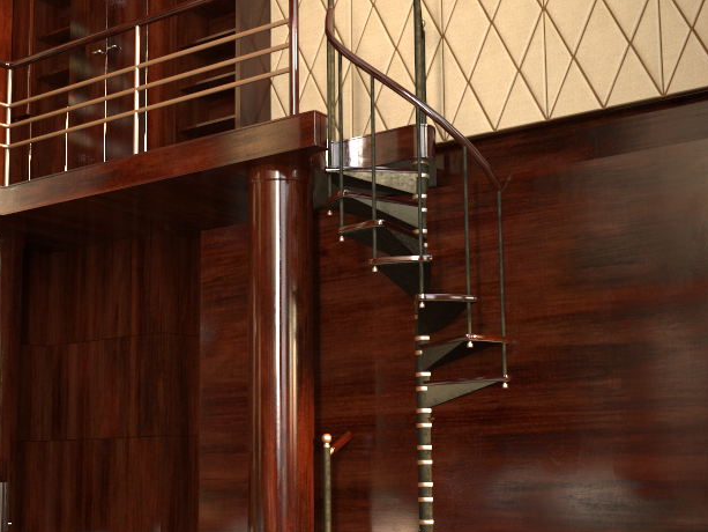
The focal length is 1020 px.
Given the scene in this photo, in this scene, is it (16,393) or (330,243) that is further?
(16,393)

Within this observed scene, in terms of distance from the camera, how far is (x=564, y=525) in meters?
4.16

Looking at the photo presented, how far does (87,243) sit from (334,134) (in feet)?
7.23

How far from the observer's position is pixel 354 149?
5.04m

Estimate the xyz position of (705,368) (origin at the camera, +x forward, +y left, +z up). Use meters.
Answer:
(3.92, -1.38, -0.40)

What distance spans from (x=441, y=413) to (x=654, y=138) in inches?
66.3

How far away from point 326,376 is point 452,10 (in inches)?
82.8

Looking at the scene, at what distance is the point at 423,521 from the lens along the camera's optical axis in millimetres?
4539

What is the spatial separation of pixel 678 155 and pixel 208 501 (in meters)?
2.94

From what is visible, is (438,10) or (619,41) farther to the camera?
(438,10)

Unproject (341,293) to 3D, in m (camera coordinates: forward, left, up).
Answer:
(5.04, 0.06, -0.13)

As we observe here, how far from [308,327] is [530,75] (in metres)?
1.72

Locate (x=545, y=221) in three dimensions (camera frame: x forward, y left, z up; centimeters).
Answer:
(443, -84, 20)

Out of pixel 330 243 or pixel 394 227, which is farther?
pixel 330 243

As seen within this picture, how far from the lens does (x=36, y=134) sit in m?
6.84

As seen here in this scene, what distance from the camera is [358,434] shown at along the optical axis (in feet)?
15.9

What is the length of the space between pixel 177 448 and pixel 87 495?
27.4 inches

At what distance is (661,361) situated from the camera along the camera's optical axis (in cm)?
403

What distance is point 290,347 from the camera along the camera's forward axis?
15.6ft

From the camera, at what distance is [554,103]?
5.14 m

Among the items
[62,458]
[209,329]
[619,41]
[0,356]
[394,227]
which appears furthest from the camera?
[62,458]

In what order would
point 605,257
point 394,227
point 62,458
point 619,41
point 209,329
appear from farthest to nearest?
point 62,458 → point 209,329 → point 619,41 → point 394,227 → point 605,257

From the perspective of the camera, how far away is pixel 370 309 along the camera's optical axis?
4921 mm
